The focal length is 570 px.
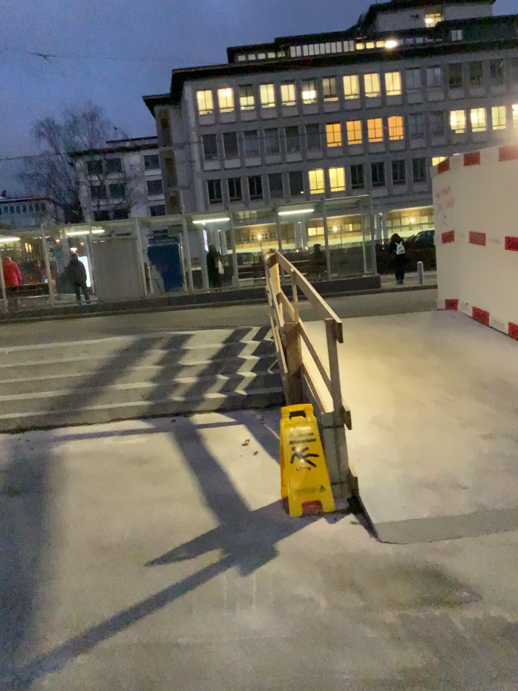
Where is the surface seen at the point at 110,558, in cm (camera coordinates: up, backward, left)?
(-118, -306, 79)

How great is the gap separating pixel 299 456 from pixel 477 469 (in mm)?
1130

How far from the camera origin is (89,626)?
8.11 feet

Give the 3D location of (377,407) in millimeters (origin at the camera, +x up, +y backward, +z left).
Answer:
(-587, -4820, -1011)

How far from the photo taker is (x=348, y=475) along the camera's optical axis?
342cm

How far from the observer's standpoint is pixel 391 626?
7.52ft

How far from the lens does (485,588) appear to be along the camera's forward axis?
249 cm

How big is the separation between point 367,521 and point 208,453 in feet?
6.74

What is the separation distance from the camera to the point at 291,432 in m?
3.56

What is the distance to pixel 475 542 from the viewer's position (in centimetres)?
285

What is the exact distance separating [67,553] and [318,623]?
5.03ft

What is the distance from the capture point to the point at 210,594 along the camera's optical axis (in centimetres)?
264

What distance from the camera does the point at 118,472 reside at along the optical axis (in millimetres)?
4586

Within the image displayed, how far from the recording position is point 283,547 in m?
3.02

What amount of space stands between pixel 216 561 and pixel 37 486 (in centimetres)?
208

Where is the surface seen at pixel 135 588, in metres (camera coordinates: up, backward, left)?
(-1.20, -2.74, 0.59)
